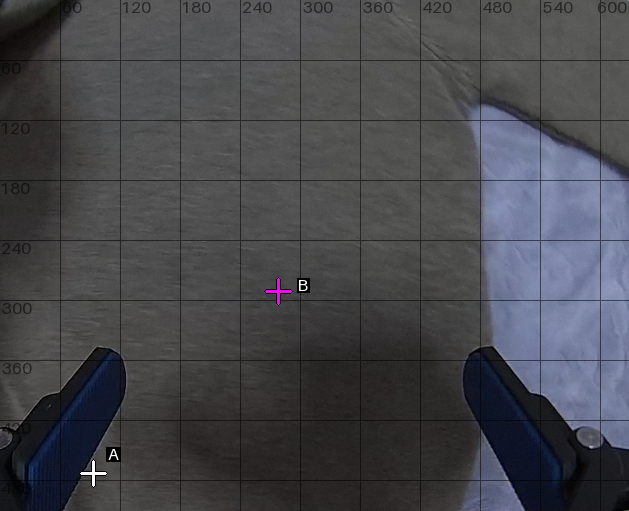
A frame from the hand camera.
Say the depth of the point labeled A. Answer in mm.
roughly 182 millimetres
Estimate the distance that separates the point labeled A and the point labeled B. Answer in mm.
roughly 153 millimetres
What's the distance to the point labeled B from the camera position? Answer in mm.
roughly 188 millimetres
